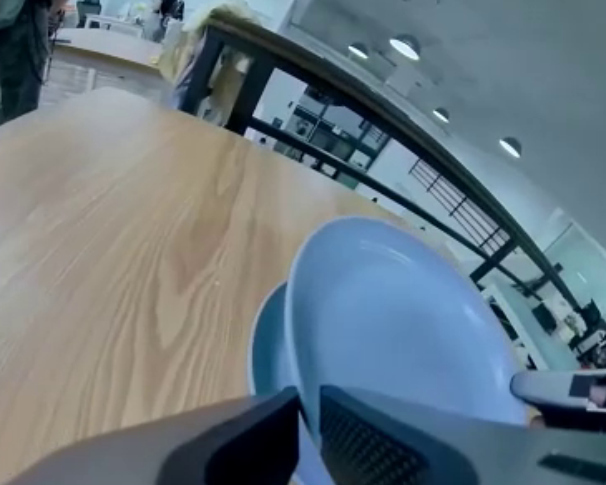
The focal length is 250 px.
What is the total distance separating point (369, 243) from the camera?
0.201 m

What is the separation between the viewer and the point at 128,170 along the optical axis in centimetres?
29.9

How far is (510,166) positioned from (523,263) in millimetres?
2469

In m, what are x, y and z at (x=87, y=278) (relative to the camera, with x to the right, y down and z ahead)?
(-0.181, 0.026, 0.170)

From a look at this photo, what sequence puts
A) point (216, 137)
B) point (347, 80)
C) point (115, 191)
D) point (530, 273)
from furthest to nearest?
point (530, 273) > point (347, 80) > point (216, 137) > point (115, 191)

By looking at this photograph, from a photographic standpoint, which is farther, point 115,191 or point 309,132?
point 309,132

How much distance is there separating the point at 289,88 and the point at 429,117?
3889 millimetres

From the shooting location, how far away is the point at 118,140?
337 mm

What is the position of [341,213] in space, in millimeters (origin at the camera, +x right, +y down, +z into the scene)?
(83, -64, 539)

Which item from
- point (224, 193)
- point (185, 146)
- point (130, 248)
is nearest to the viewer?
point (130, 248)

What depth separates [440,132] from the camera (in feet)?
21.185

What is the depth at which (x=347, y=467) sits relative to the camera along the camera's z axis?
0.249 feet

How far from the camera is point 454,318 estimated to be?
204 millimetres

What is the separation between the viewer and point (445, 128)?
20.488 feet

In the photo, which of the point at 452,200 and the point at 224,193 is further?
the point at 452,200

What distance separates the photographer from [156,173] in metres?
0.324

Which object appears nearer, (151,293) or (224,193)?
(151,293)

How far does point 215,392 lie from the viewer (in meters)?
0.159

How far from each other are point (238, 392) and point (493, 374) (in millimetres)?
224

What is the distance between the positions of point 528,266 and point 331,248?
5120 mm

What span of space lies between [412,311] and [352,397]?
4.96 inches

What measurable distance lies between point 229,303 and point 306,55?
65.4cm

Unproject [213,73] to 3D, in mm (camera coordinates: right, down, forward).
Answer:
(-258, -494, 639)
